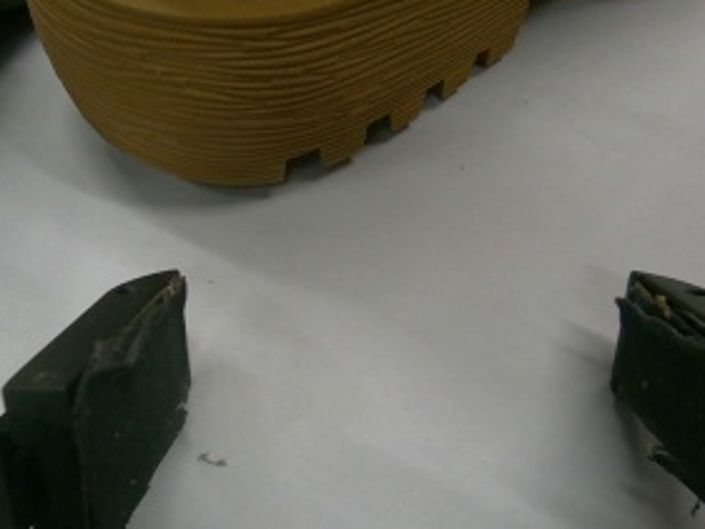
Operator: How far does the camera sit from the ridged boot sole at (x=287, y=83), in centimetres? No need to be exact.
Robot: Maybe 10 cm.
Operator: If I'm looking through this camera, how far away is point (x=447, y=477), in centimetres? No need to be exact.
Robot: That's 9 cm.
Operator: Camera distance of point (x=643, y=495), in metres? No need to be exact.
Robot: I'd estimate 0.09 m.
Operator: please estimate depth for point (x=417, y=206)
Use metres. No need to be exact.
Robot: 0.12 m.
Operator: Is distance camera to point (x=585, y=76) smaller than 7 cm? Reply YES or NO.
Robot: NO
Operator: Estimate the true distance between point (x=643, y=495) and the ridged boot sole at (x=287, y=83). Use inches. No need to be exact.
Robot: It comes to 4 in.
